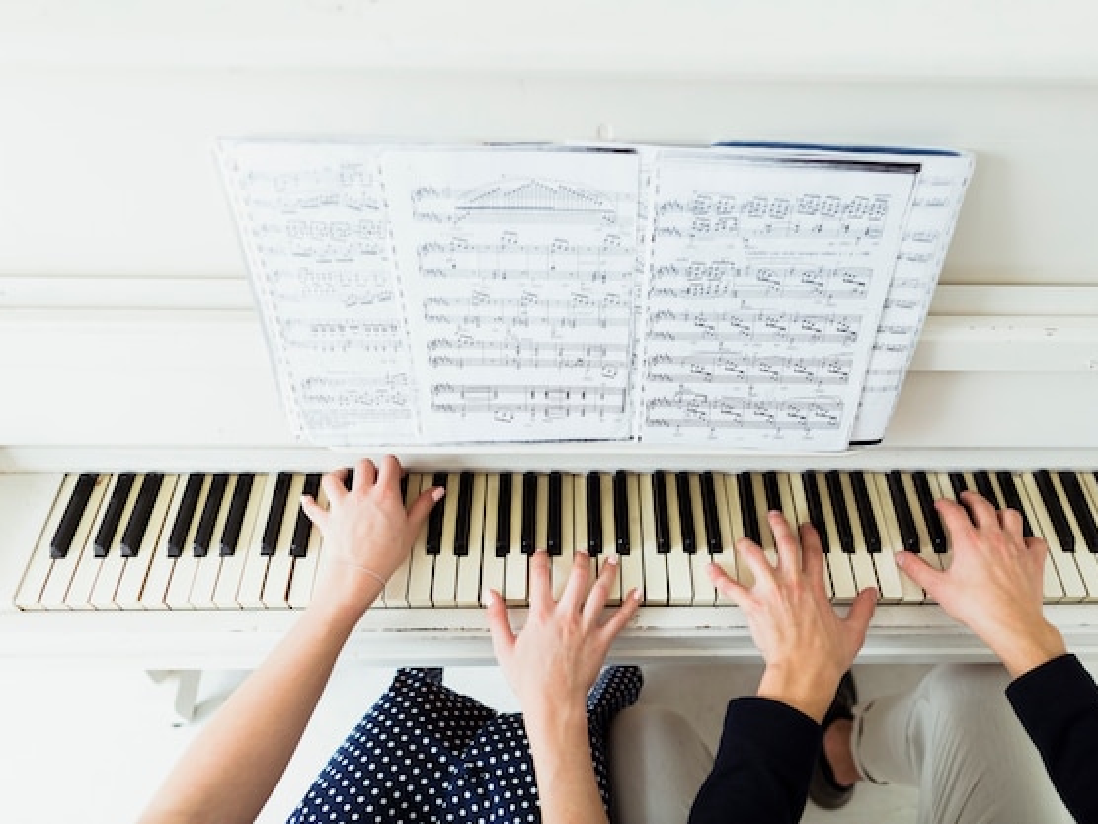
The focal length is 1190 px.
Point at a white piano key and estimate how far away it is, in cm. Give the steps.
Position in the image: (147, 548)
Opposite edges: (125, 607), (172, 475)
Apparent span = √((172 − 125)² + (607 − 475)²) = 140 px
Actual span ≈ 14.4 cm
Distance from the camera = focal length × actual span / apparent span = 1190 × 14.4 / 140 = 122.4 cm
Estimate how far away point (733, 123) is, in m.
0.978
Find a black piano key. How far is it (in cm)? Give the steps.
Position in the image: (72, 514)
Opposite edges: (54, 556), (89, 475)
Apparent span = √((89 − 54)² + (556 − 475)²) = 88 px
Actual span ≈ 9.1 cm
Distance from the camera = focal length × actual span / apparent span = 1190 × 9.1 / 88 = 123.1 cm
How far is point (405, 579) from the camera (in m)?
1.227
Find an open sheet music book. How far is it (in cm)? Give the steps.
Position in the image: (593, 289)
Opposite edges: (255, 283), (931, 289)
Apparent span = √((931 − 255)² + (289 − 283)²) = 676 px
Actual span ≈ 59.2 cm
Distance from the camera = focal length × actual span / apparent span = 1190 × 59.2 / 676 = 104.2 cm
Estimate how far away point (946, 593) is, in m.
1.222
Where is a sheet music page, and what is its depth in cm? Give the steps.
Position in the image: (326, 287)
Opposite edges: (287, 145), (366, 445)
Apparent span = √((366 − 287)² + (445 − 145)²) = 310 px
Actual span ≈ 27.0 cm
Distance from the camera = focal length × actual span / apparent span = 1190 × 27.0 / 310 = 103.6 cm
